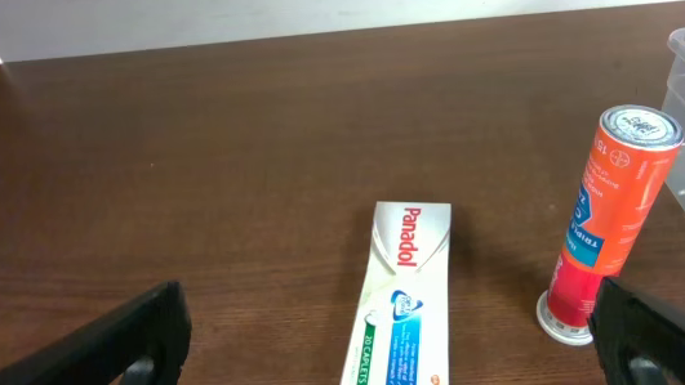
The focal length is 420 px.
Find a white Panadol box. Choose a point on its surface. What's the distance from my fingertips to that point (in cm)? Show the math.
Where the fingertips would meet: at (390, 302), depth: about 9.5 cm
White Panadol box: at (397, 350), depth: about 20.4 cm
Ahead = object depth - fingertip depth = 20.4 - 9.5 = 10.9 cm
Right of the fingertips: about 0.2 cm
Down from the fingertips: about 6.2 cm
Distance = sqrt(ahead^2 + right^2 + down^2) = sqrt(10.9^2 + 0.2^2 + 6.2^2) = 12.5 cm
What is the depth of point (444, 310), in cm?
21.9
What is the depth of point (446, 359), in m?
0.200
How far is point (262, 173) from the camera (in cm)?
36.3
